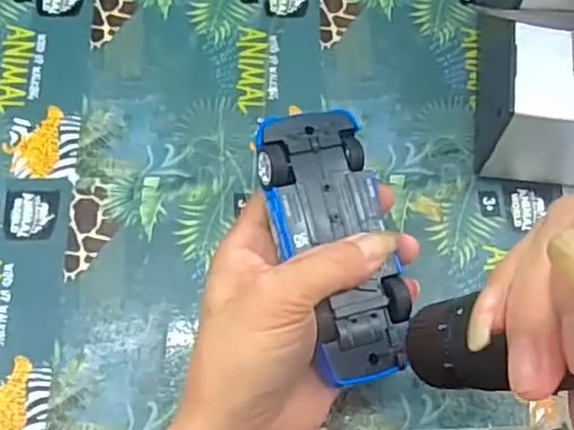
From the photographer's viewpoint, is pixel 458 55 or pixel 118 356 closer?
pixel 118 356

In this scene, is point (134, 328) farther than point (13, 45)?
No

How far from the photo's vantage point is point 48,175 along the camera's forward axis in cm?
38.6

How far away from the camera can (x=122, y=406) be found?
34.0 centimetres

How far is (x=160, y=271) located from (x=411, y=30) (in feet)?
0.705

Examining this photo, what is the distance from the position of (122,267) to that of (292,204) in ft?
0.382

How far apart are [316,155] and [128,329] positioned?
0.140 meters

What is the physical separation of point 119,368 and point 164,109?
0.152 m

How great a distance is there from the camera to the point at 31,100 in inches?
15.88

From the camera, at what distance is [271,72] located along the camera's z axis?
15.82 inches

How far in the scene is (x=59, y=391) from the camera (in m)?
0.346

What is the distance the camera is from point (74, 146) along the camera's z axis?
392mm

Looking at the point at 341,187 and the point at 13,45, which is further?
the point at 13,45

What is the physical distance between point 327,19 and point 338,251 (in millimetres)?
190

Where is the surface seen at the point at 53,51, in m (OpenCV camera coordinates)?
(-0.140, -0.099, 0.413)

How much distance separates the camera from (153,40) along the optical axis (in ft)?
1.357

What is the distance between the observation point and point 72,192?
15.02 inches

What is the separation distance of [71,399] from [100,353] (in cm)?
2.6

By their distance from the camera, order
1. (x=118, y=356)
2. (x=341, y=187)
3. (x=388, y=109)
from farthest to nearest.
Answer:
(x=388, y=109) → (x=118, y=356) → (x=341, y=187)

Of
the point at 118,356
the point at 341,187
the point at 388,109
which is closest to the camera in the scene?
the point at 341,187

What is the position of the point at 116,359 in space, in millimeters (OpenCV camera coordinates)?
(-88, 76, 350)

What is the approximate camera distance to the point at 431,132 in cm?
38.3

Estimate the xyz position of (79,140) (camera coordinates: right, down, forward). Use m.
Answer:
(-0.119, -0.043, 0.393)
